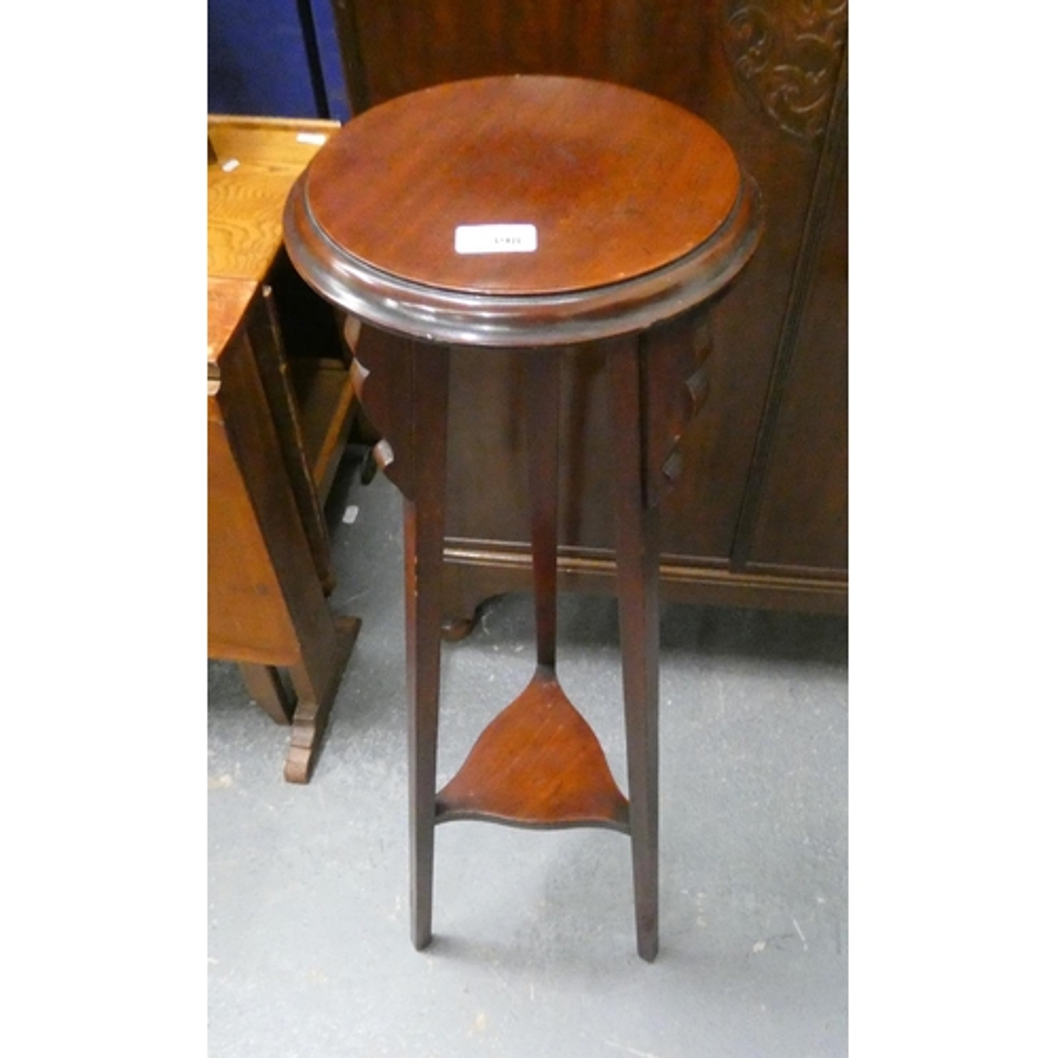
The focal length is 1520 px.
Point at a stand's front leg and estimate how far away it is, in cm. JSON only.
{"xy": [637, 627], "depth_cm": 128.8}
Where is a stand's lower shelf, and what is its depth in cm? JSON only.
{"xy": [536, 769], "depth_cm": 161.6}
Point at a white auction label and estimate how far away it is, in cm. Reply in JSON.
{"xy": [496, 238], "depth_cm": 108.0}
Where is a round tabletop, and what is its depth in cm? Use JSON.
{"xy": [523, 212], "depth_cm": 109.9}
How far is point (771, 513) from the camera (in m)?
1.774
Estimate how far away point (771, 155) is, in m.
1.426
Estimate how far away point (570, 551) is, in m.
1.843
